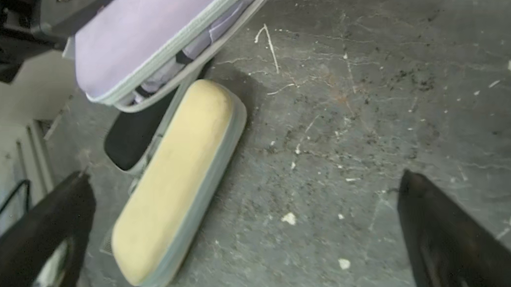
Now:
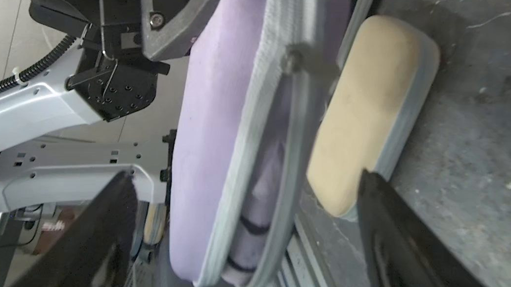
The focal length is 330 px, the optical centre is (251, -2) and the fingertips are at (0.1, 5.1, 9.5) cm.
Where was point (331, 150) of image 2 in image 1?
[144, 210]
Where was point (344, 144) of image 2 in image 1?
[158, 202]
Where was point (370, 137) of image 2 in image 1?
[183, 191]
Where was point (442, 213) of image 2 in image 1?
[234, 257]
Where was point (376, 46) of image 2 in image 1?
[200, 103]
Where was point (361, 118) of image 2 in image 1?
[178, 173]
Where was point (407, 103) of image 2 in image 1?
[218, 156]
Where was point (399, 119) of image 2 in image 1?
[210, 171]
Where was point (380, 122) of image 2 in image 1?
[194, 175]
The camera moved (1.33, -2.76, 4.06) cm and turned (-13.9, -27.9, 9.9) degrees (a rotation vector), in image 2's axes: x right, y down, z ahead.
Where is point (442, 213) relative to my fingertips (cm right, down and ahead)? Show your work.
Same point in image 1: (234, 257)
Lens distortion: small
Without the rotation = (234, 257) rotated by (13.9, 27.9, -9.9) degrees = (434, 154)
Parallax in y = 154 - 213 = -59 px
Pixels from centre = 154 - (-2) = 156 px
Depth = (focal length · move down - pixels from centre · move ahead) / parallax = (330 · (-2.76) - 156 · 4.06) / (-59) = (-910.8 - 633.36) / (-59) = -1544.16 / (-59) = 26.2 cm
Right of the camera ≈ 15.4 cm
Down from the camera ≈ 16.0 cm
Offset = (right, down, depth) - fingertips = (15.4, 16.0, 26.2) - (0.1, 5.1, 9.5) = (15.3, 10.9, 16.7) cm
Between the fingers? no
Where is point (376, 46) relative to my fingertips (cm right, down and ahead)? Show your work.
Same point in image 1: (200, 103)
Lens distortion: small, but non-square pixels can throw off triangulation
Estimated depth ≈ 29.3 cm
Right of the camera ≈ 11.2 cm
Down from the camera ≈ 3.9 cm
Offset = (right, down, depth) - fingertips = (11.2, 3.9, 29.3) - (0.1, 5.1, 9.5) = (11.1, -1.2, 19.8) cm
Between the fingers? no
